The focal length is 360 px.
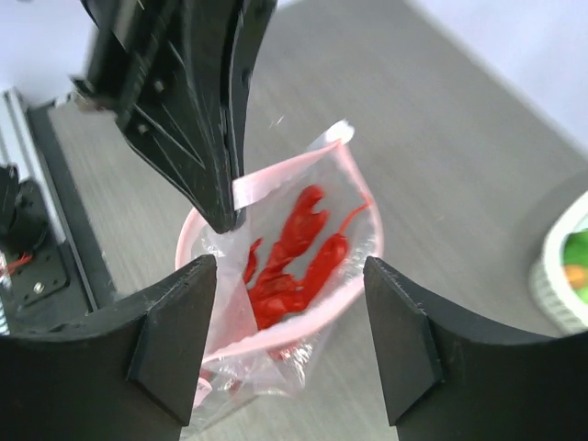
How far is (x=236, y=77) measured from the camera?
7.22 inches

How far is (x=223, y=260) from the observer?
231 mm

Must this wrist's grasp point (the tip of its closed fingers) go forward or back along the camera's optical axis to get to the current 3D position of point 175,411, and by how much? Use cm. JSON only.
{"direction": "back", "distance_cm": 5.0}

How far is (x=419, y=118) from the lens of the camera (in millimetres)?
589

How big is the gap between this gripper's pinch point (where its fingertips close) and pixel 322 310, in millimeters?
111

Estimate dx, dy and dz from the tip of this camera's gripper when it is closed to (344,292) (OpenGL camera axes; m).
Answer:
(0.037, -0.033, -0.106)

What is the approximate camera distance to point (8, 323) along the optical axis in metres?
0.467

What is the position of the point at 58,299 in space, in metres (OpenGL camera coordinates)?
(-0.320, -0.107, -0.480)

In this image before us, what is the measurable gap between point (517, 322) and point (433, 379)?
1.527ft

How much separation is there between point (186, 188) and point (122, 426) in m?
0.145

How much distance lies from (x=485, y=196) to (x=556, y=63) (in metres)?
0.221

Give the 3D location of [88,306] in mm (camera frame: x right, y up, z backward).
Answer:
(-278, -116, -480)

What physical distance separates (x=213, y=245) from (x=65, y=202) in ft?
1.479

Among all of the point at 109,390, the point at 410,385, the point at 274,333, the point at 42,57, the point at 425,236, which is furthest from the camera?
the point at 42,57

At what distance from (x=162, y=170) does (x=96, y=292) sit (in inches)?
14.70

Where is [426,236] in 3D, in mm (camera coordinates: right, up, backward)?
(185, -23, -504)

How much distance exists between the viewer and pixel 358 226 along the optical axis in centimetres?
27.7

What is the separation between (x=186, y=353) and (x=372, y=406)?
37.8 centimetres

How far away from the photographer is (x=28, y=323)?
0.467 m

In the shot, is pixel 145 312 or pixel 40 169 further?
pixel 40 169

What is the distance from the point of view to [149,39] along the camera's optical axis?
0.162 m

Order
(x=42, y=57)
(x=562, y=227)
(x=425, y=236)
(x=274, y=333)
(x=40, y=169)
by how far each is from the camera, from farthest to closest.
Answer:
(x=42, y=57) > (x=40, y=169) > (x=425, y=236) > (x=562, y=227) > (x=274, y=333)

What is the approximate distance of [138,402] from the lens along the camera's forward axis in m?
0.077

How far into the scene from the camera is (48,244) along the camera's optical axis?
505mm

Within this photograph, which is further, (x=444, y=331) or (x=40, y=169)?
(x=40, y=169)

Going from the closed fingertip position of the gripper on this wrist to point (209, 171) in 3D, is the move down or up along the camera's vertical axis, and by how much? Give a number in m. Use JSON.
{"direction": "up", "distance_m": 0.044}

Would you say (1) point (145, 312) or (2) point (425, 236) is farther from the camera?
(2) point (425, 236)
